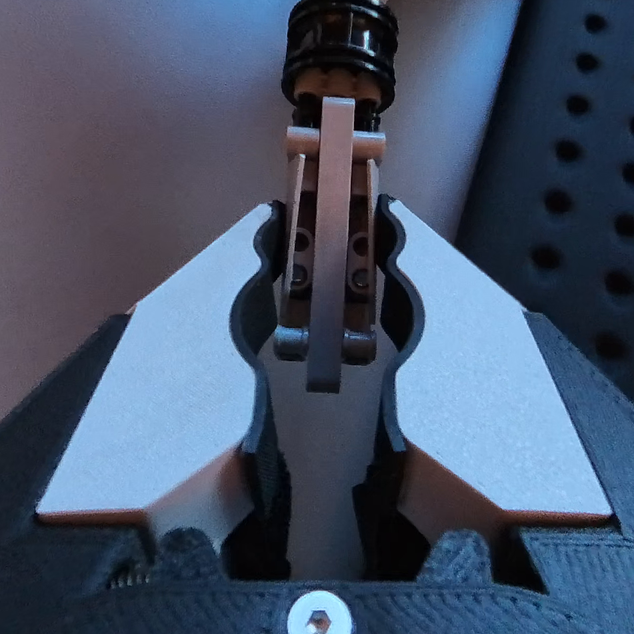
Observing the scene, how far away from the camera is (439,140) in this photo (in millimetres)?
198

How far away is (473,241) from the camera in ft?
0.564

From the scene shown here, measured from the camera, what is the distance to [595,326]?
16.0 cm

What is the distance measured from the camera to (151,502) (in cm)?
6.9

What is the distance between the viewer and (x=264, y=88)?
0.199 m

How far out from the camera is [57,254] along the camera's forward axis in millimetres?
177

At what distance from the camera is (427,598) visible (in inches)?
2.19

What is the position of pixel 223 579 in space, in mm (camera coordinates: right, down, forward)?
(-10, 27, 61)

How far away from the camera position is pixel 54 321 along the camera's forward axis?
171 millimetres

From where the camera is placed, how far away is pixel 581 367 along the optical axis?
0.273 feet
